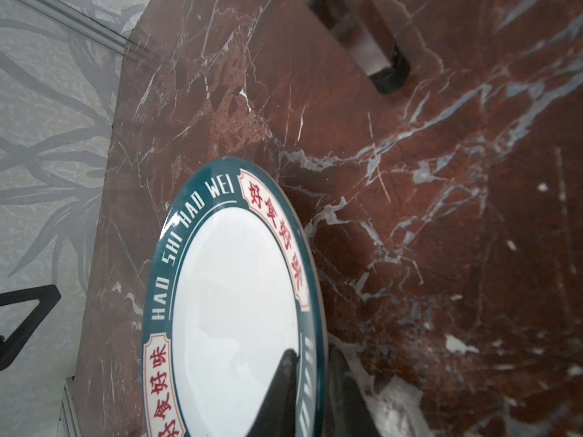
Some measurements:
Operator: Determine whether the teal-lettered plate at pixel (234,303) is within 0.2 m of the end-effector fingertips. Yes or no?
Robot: Yes
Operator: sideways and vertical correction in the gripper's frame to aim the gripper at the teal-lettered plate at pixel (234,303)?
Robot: 0.051 m to the left; 0.032 m down
